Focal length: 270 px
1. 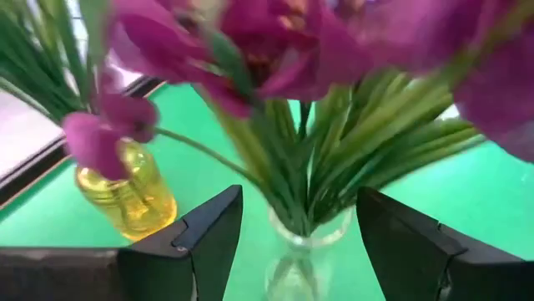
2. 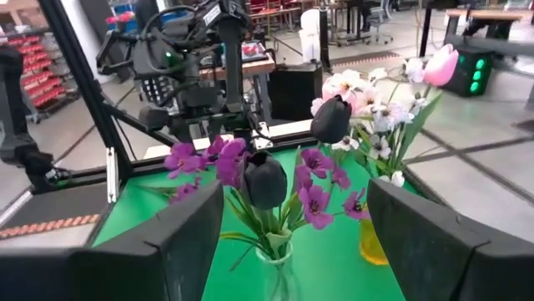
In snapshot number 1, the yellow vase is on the left.
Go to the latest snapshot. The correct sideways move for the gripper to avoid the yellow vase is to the left.
